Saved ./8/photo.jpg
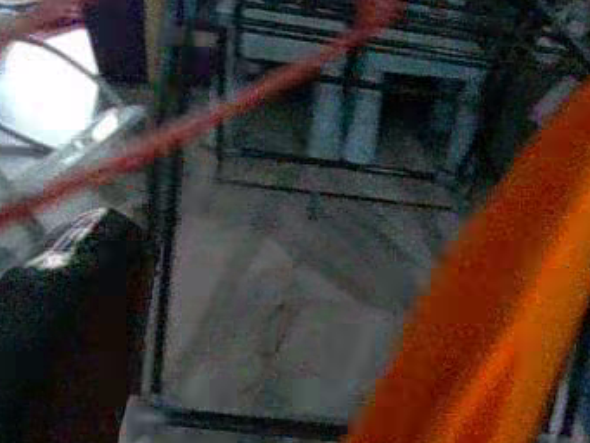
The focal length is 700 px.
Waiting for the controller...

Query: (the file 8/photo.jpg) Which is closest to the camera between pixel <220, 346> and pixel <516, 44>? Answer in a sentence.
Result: Checking pixel <220, 346> against pixel <516, 44>, the one with less depth is pixel <220, 346>.
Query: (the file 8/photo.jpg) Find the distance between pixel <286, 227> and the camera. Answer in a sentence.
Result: Along the camera's viewing axis, pixel <286, 227> is 130.5 cm out.
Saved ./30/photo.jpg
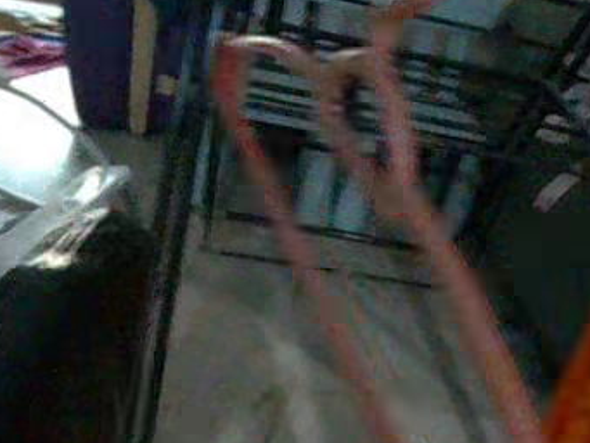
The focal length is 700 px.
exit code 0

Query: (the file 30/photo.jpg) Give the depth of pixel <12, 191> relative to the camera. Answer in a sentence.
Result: Along the camera's viewing axis, pixel <12, 191> is 132.9 cm out.
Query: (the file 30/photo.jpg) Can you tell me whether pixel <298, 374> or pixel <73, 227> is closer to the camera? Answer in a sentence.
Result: For pixel <298, 374> versus pixel <73, 227>, closer to the camera is pixel <73, 227>.
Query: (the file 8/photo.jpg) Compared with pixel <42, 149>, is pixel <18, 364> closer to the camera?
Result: Yep
